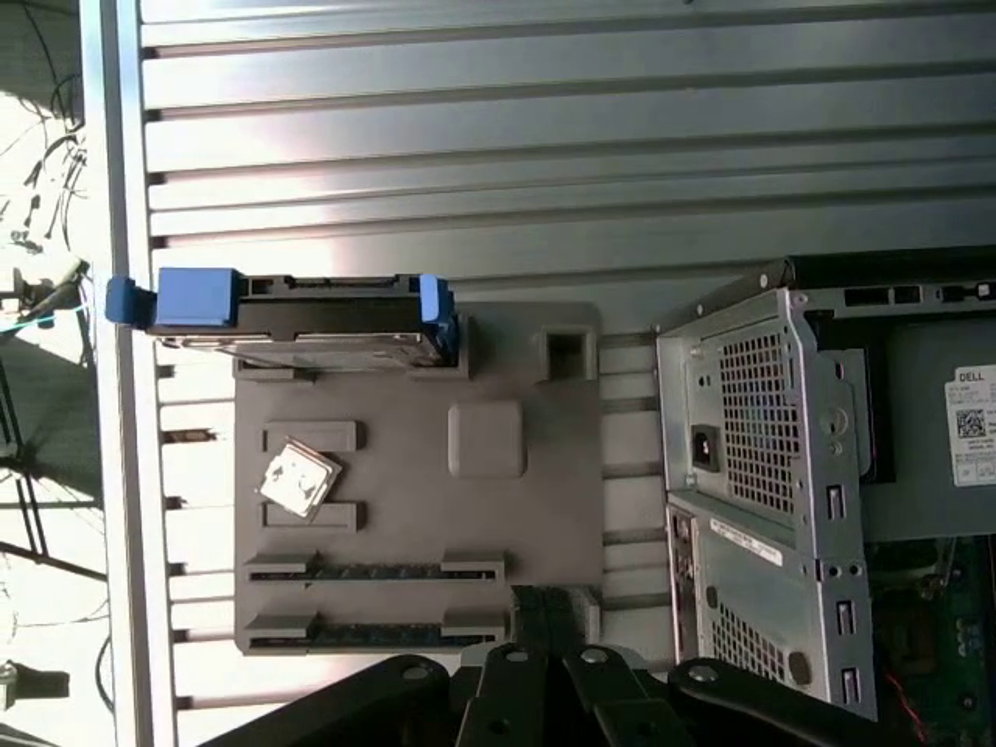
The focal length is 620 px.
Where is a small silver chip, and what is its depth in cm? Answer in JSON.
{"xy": [298, 480], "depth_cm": 35.1}
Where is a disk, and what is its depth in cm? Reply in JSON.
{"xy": [288, 319], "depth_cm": 21.9}
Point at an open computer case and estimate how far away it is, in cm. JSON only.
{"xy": [778, 467], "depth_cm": 25.4}
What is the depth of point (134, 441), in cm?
37.2
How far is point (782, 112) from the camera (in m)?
0.385
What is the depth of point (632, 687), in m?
0.100
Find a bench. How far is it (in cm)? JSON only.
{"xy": [466, 157], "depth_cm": 38.0}
